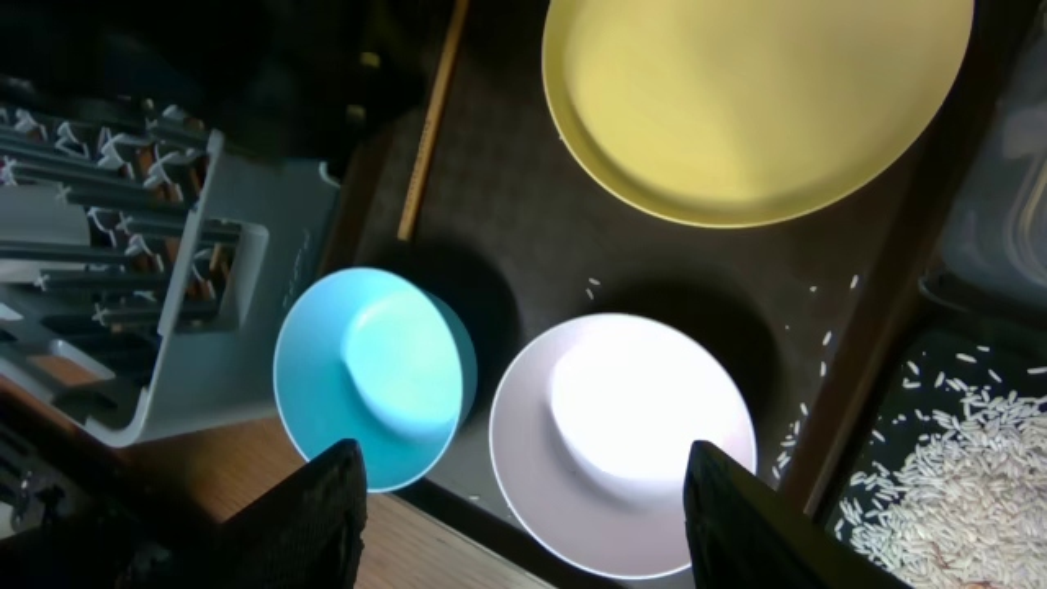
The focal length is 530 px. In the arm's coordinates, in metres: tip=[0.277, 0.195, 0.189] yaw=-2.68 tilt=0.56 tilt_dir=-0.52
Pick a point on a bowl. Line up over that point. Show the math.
Bowl: pixel (615, 391)
Spot straight below the gripper: (639, 371)
Offset right in the image ~ -0.012 m
Offset up in the image ~ -0.011 m
Image right, in the arm's axes = (cos(yaw), sin(yaw)) = (cos(-2.68), sin(-2.68)) = (-0.895, -0.445)
Image up, in the arm's axes = (-sin(yaw), cos(yaw)) = (0.445, -0.895)
Move = offset right * image right + offset up * image up = -0.012 * (-0.895, -0.445) + (-0.011) * (0.445, -0.895) = (0.006, 0.015) m
New position = tip + move = (0.277, 0.195) + (0.006, 0.015) = (0.283, 0.210) m
Distance to move = sqrt(0.006**2 + 0.015**2) = 0.016 m
Already lined up (within 0.02 m)? 0.016 < 0.02, so yes
